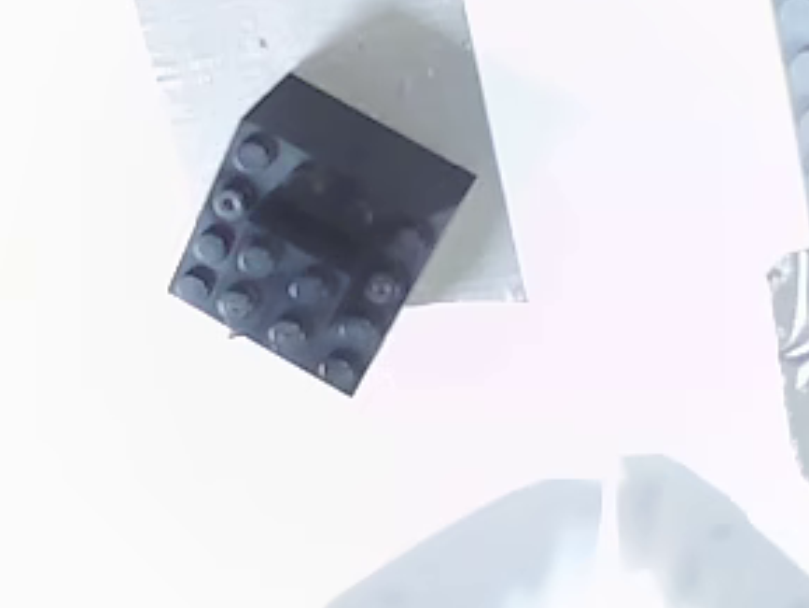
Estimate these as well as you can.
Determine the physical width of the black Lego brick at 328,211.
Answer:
That'd be about 3.1 centimetres.
